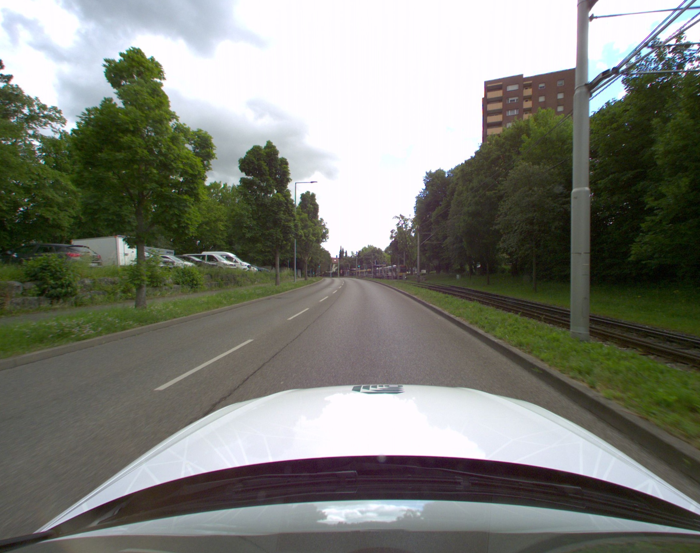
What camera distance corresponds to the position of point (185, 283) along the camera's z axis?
19033 millimetres

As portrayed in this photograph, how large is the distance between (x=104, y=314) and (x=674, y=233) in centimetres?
2016

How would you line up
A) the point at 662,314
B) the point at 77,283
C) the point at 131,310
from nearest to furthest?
the point at 131,310
the point at 662,314
the point at 77,283

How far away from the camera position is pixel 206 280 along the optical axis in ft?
72.7

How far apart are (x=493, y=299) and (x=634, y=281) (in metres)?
10.3

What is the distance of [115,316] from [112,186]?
11.7 ft

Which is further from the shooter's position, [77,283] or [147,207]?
[77,283]

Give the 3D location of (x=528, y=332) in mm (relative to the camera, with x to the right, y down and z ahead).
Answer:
(3588, 1112, 5985)

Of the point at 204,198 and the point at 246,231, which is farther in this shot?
the point at 246,231

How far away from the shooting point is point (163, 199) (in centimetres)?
975

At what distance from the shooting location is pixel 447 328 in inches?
307

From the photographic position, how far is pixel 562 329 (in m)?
6.86

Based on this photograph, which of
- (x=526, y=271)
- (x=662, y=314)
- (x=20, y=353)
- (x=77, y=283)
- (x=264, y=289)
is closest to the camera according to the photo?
(x=20, y=353)

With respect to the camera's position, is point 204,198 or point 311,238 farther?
point 311,238

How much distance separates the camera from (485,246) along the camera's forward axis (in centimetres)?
3087

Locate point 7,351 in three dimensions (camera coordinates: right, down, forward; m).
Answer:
(-6.15, 1.33, 6.18)

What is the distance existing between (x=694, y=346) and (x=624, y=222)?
15.4 metres

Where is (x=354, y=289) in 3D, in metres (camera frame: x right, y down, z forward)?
(0.46, 1.02, 24.26)

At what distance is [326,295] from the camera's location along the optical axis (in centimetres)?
1936

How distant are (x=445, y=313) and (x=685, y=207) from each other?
50.0 ft

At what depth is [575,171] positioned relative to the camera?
6.00m

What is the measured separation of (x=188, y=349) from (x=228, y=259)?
2099 centimetres

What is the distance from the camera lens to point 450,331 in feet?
23.5
